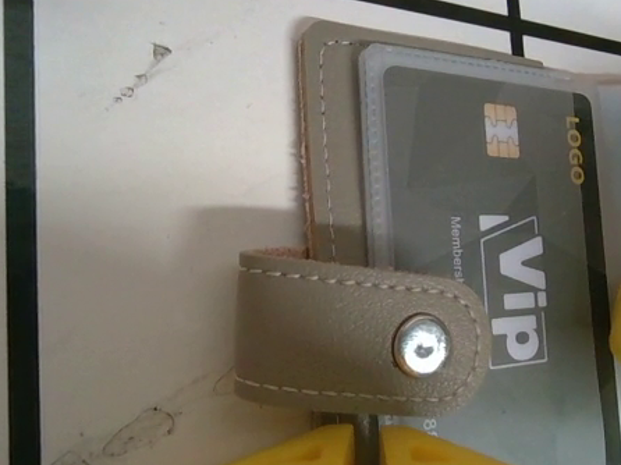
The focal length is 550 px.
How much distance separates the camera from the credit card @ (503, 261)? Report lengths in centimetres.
around 10.5 cm
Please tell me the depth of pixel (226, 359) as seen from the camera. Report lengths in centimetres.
around 9.1 cm
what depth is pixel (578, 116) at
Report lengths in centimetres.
around 11.8 cm
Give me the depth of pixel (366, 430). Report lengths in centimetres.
around 8.9 cm
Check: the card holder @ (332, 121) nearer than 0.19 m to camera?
yes
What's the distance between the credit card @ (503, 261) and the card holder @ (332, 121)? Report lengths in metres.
around 0.042 m
